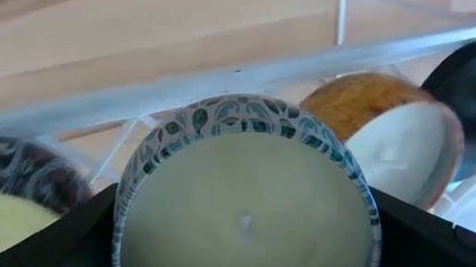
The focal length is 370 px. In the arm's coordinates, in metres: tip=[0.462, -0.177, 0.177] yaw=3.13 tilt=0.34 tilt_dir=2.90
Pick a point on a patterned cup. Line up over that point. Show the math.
Patterned cup: pixel (199, 169)
Going straight down, the gripper lands at: (243, 204)
Offset right in the image ≈ -0.017 m
Offset up in the image ≈ 0.021 m
Image right, in the arm's axes = (cos(yaw), sin(yaw)) = (cos(3.13), sin(3.13)) = (-1.000, 0.012)
Image up, in the arm's axes = (-sin(yaw), cos(yaw)) = (-0.012, -1.000)
Move = offset right × image right + offset up × image up = -0.017 × (-1.000, 0.012) + 0.021 × (-0.012, -1.000) = (0.017, -0.021) m
Target = tip + move = (0.462, -0.177) + (0.017, -0.021) = (0.479, -0.198) m
Distance to move = √(0.017² + (-0.021)²) = 0.027 m
Already lined up (within 0.02 m)? 0.027 ≥ 0.02, so no
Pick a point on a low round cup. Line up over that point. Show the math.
Low round cup: pixel (398, 130)
Going straight down, the gripper lands at: (243, 204)
Offset right in the image ≈ 0.062 m
Offset up in the image ≈ 0.013 m
Image right, in the arm's axes = (cos(yaw), sin(yaw)) = (cos(3.13), sin(3.13)) = (-1.000, 0.012)
Image up, in the arm's axes = (-sin(yaw), cos(yaw)) = (-0.012, -1.000)
Move = offset right × image right + offset up × image up = 0.062 × (-1.000, 0.012) + 0.013 × (-0.012, -1.000) = (-0.062, -0.012) m
Target = tip + move = (0.462, -0.177) + (-0.062, -0.012) = (0.400, -0.189) m
Distance to move = √((-0.062)² + (-0.012)²) = 0.063 m
Already lined up (within 0.02 m)? 0.063 ≥ 0.02, so no
